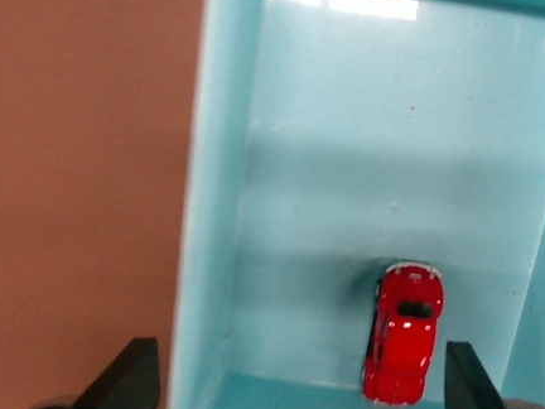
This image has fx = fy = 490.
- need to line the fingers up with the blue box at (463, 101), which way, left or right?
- right
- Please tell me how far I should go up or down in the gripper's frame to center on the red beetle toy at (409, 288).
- down: 36 mm
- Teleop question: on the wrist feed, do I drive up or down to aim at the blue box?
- up
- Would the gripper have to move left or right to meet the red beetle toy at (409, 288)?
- right
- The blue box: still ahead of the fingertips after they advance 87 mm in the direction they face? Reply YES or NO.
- YES
